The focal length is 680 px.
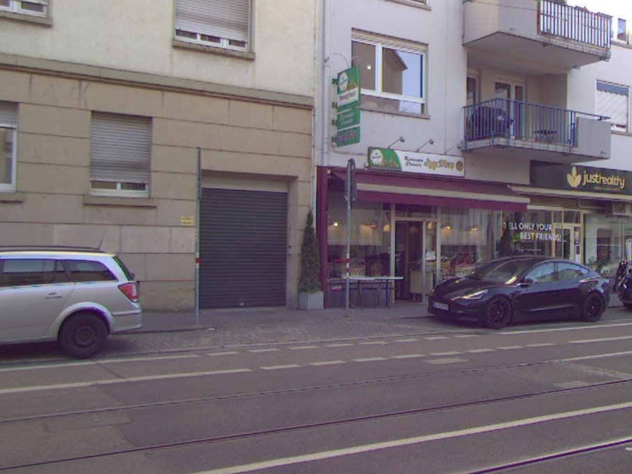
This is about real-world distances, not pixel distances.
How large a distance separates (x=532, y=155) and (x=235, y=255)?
939 cm

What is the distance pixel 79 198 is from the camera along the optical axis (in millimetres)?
13722

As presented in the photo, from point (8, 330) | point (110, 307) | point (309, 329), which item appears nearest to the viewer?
point (8, 330)

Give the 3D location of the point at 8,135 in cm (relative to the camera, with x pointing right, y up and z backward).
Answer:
(-578, 184, -1338)

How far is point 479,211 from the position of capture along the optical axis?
19.5m

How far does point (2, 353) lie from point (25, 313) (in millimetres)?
627

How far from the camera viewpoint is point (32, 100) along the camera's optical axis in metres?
13.3

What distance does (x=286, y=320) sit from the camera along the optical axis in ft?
43.2

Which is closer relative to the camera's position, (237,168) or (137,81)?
(137,81)

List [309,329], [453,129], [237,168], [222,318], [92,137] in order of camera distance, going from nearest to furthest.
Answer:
[309,329] < [222,318] < [92,137] < [237,168] < [453,129]

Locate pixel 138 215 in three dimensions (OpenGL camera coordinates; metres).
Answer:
(-3.60, 0.43, -14.24)

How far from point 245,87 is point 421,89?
16.6 feet

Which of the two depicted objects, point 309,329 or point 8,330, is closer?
point 8,330

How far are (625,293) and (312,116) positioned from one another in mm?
9112

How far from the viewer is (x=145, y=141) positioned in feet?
47.5

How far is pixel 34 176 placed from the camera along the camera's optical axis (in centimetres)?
1336

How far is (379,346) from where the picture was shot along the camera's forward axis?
10213 mm

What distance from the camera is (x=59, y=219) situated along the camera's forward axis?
13.6m

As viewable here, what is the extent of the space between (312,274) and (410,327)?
3.58 metres

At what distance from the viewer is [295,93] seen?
1579 centimetres

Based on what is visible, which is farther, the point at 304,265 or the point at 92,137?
the point at 304,265

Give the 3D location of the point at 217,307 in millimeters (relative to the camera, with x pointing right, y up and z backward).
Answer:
(-2077, -1441, -14745)

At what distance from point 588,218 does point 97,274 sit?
18088 millimetres
